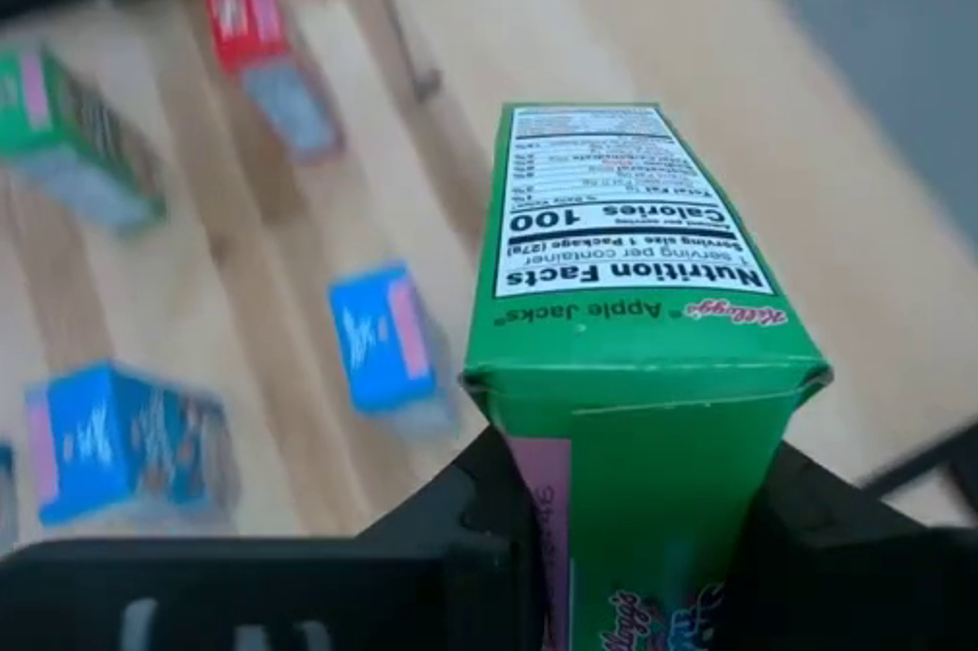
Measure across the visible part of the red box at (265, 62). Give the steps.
True size: about 4.3 cm
Opposite edges: (234, 77), (294, 50)
Size in pixels = sqrt((294 - 234)^2 + (77 - 50)^2) = 66 px
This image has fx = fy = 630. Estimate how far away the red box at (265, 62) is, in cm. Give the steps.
Distance from the camera = focal length * true size / size in pixels = 630 * 4.3 / 66 = 41.0 cm
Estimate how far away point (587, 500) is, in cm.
7.1
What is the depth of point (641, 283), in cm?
7.7
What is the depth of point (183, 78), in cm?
53.3
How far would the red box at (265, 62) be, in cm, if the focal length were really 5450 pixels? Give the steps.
Distance from the camera = focal length * true size / size in pixels = 5450 * 4.3 / 66 = 355.1 cm
